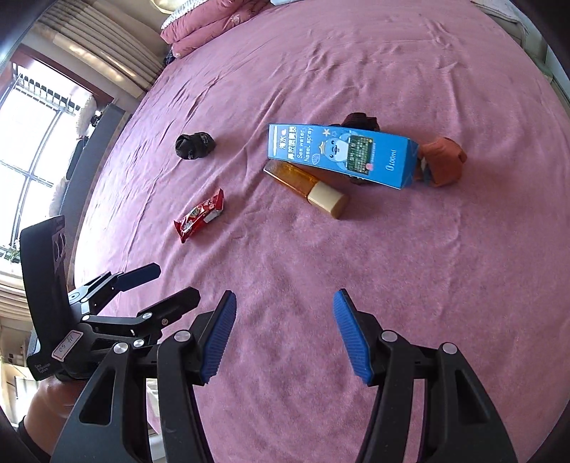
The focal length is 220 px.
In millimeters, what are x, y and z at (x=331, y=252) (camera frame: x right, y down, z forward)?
(54, 16, 242)

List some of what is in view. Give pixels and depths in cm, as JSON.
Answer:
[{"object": "pink bed", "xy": [409, 267], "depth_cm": 19.7}, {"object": "dark balled sock", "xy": [195, 145], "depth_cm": 35.9}, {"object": "red snack wrapper", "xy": [200, 215], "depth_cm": 32.7}, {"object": "amber bottle", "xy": [306, 188], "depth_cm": 25.2}, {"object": "blue nasal-spray box", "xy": [341, 153], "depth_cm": 19.5}]

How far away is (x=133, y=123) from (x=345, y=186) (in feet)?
4.268

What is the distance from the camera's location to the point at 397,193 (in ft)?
0.725

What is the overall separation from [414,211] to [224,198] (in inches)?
10.84

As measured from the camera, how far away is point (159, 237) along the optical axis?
0.401 meters

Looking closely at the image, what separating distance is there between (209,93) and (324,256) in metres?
0.564

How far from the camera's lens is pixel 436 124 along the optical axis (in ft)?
0.681

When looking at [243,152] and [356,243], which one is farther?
[243,152]

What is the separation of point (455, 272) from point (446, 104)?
23.6 cm

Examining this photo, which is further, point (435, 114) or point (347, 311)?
point (435, 114)

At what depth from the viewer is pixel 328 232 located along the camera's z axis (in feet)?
0.821

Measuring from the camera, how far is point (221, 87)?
47.7 centimetres

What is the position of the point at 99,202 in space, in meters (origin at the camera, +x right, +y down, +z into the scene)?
(-0.916, -0.179, 0.785)

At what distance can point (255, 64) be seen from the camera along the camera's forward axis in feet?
1.442

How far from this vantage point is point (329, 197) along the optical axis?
234 mm

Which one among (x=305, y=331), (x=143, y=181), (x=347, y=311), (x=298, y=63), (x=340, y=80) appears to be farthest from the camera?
(x=143, y=181)

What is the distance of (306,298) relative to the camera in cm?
24.0
